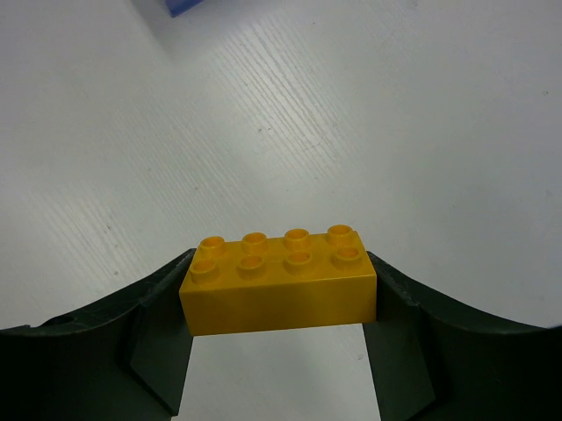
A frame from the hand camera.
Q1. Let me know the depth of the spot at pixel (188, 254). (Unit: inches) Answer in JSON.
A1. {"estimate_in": 5.4}

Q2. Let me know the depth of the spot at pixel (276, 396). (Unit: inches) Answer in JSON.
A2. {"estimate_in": 10.3}

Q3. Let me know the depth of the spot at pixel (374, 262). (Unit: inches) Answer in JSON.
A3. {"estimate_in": 4.8}

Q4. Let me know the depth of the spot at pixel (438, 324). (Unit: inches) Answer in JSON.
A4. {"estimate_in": 2.7}

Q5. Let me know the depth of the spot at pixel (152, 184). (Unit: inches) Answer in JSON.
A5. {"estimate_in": 10.6}

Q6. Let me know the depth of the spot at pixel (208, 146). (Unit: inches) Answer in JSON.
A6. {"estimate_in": 10.7}

